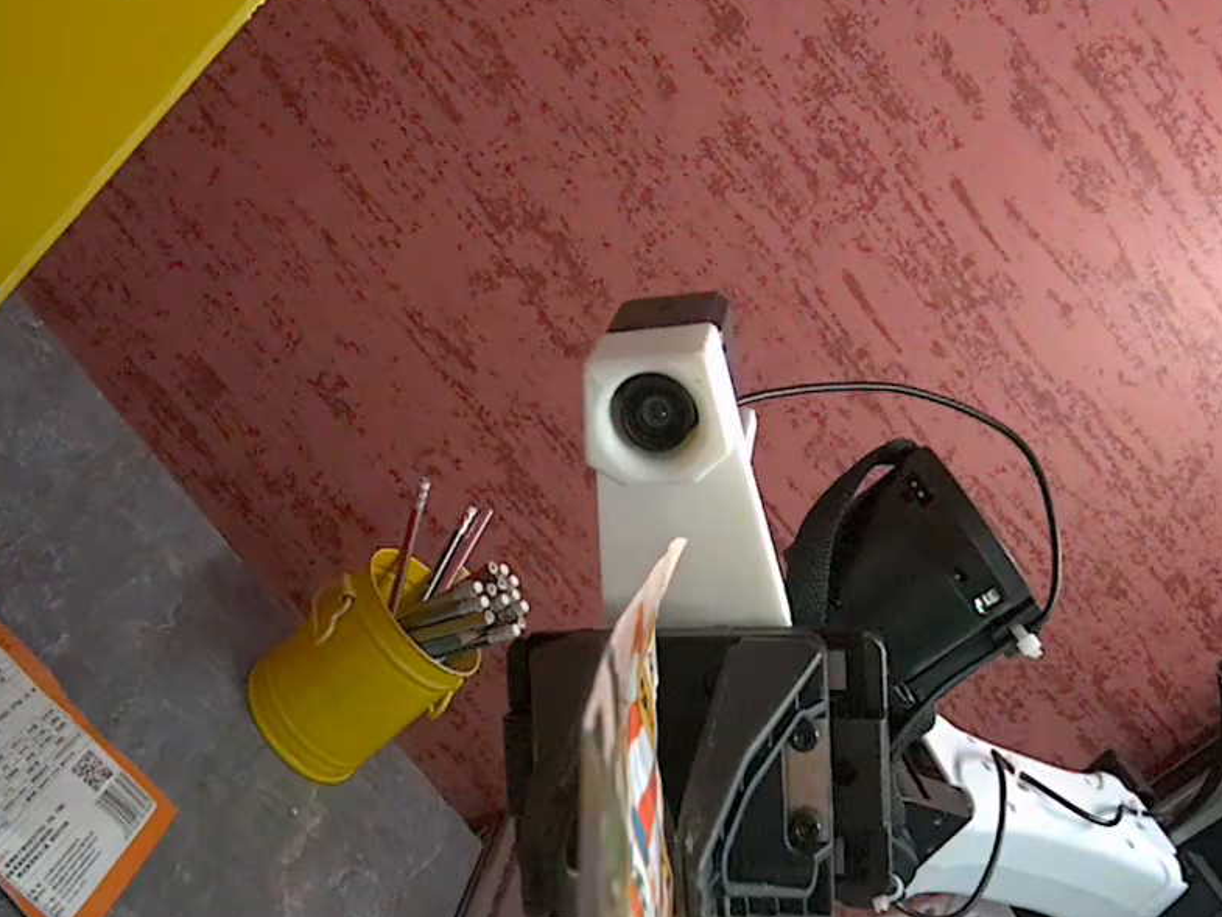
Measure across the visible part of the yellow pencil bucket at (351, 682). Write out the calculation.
Physical span ~ 8.7 cm
Edges: (309, 616), (395, 736)
Apparent span = sqrt((395 - 309)**2 + (736 - 616)**2) = 148 px
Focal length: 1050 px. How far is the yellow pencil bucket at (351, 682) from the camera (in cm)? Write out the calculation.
Depth = focal length * physical span / apparent span = 1050 * 8.7 / 148 = 61.7 cm
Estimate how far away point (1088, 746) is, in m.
0.79
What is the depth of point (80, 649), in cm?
56.8
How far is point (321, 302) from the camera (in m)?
0.77
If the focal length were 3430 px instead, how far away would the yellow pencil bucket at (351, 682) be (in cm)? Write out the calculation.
Depth = focal length * physical span / apparent span = 3430 * 8.7 / 148 = 201.6 cm
